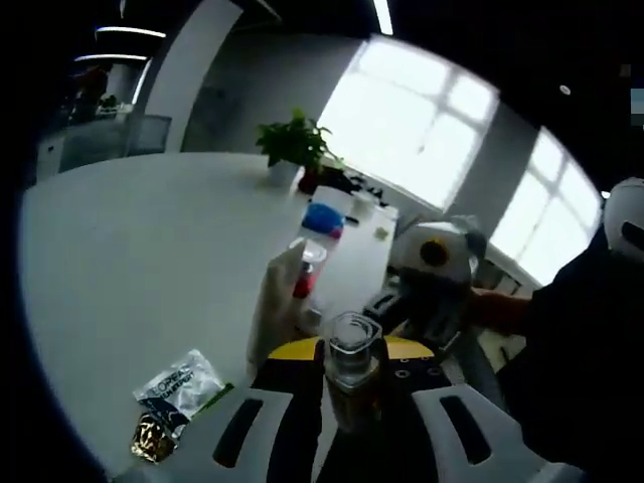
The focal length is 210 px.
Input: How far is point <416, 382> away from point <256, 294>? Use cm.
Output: Approximately 33.0 cm.
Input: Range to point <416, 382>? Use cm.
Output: It's about 6.3 cm away.
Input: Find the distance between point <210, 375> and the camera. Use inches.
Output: I'd say 7.2 in.
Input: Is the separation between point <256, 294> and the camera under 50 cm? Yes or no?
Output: Yes
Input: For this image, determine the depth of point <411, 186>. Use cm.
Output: Estimated at 208.2 cm.
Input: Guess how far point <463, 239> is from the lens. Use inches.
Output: It's roughly 6.9 in from the lens.
